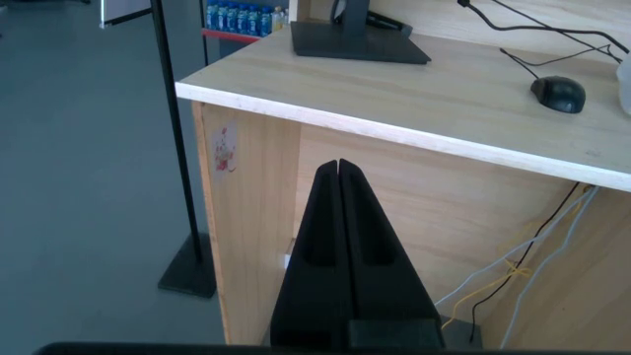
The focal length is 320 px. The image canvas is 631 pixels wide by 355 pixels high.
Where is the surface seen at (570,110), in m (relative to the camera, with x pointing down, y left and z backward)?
(-0.100, -0.343, -0.417)

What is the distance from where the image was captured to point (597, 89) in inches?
19.77

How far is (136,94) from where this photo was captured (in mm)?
2070

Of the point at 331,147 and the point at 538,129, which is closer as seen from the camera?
the point at 538,129

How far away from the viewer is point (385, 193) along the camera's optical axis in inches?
37.33

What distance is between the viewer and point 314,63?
475 millimetres

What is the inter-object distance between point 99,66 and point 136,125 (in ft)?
2.819

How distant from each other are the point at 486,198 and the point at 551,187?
153 millimetres

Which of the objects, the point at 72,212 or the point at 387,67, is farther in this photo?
the point at 72,212

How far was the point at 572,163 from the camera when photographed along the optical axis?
12.07 inches

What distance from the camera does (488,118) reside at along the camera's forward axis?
1.232 feet

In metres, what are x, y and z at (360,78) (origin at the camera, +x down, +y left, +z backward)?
(-0.149, -0.065, -0.442)

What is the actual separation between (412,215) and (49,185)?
166.8 cm

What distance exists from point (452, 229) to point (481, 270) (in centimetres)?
20.3

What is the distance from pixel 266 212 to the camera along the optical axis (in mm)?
759

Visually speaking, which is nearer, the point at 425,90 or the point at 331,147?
the point at 425,90

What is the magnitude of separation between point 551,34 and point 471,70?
0.282m

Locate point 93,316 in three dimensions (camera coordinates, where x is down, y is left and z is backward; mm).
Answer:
(458, 775, -1110)

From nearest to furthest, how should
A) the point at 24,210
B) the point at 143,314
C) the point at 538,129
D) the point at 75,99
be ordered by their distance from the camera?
the point at 538,129
the point at 143,314
the point at 24,210
the point at 75,99

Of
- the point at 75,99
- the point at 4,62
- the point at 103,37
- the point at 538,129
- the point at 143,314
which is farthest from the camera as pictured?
the point at 103,37

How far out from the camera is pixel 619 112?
1.417ft

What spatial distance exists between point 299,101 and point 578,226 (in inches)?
31.78

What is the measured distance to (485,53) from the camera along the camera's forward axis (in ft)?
2.033
